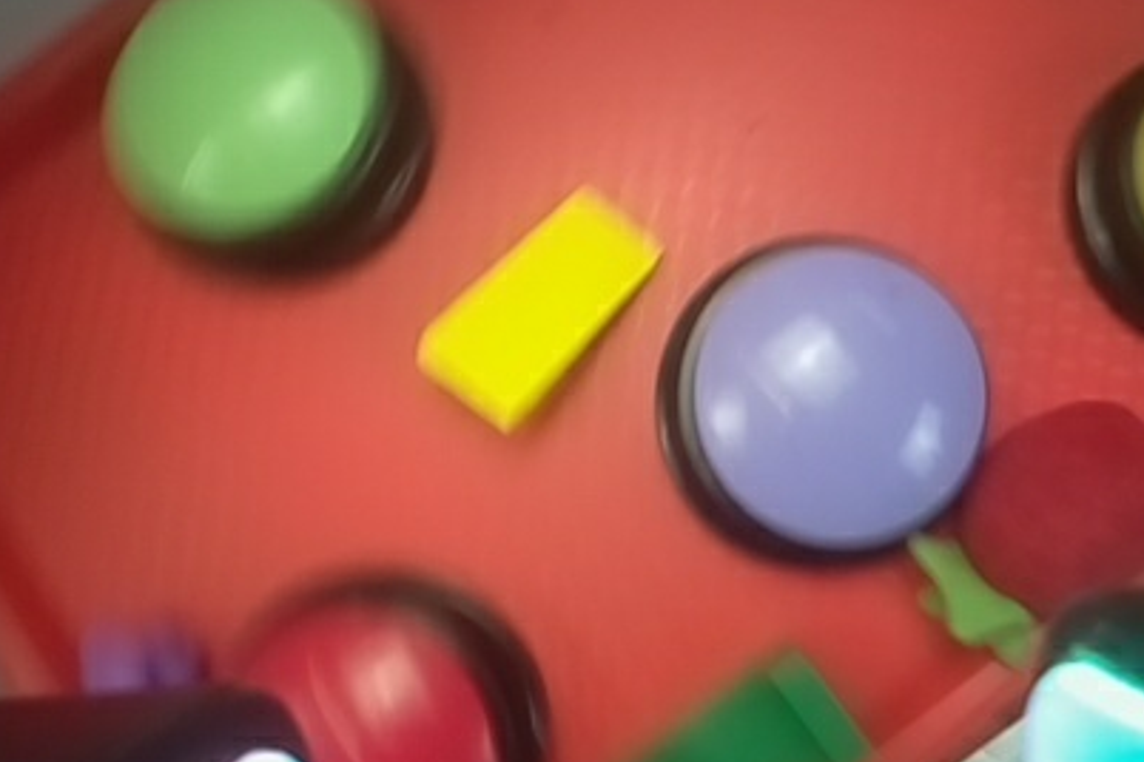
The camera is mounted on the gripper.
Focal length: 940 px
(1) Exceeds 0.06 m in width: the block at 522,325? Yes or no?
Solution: no
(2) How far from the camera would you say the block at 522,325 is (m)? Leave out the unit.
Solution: 0.249
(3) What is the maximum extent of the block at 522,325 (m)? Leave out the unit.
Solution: 0.067
